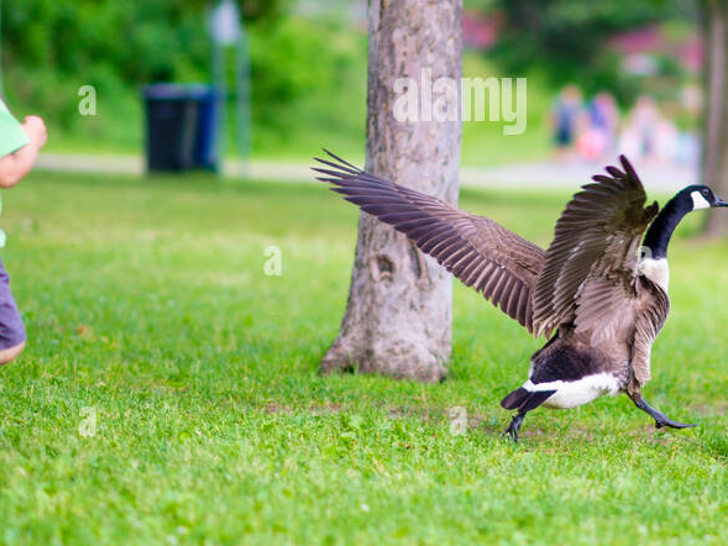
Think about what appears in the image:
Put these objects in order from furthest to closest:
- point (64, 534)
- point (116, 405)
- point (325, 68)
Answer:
1. point (325, 68)
2. point (116, 405)
3. point (64, 534)

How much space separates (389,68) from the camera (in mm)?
7423

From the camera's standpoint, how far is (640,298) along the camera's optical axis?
5918mm

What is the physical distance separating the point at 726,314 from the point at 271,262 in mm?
3944

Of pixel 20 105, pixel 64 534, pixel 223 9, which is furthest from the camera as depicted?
pixel 20 105

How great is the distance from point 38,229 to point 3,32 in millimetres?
21785

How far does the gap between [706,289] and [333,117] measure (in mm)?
28586

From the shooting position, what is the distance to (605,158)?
119 feet

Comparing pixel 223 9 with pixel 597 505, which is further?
pixel 223 9

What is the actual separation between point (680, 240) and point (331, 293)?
7165mm

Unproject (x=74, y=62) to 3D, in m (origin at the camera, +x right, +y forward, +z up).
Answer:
(-7.39, 35.80, 5.41)

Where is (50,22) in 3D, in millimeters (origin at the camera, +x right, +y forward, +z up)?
(-7908, 35260, 6328)

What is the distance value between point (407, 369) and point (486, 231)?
1.54 meters

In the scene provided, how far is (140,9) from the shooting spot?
124 ft

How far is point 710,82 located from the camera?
2181 centimetres

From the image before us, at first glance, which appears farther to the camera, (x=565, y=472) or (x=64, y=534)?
(x=565, y=472)

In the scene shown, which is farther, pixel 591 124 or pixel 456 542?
pixel 591 124

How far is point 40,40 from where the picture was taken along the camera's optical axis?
3449 cm

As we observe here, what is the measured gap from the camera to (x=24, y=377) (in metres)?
7.15

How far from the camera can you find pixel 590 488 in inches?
210

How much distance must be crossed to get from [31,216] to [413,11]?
8.84 m

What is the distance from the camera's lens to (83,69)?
36.0 meters

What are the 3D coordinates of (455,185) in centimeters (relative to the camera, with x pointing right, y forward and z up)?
(50, 762, 48)
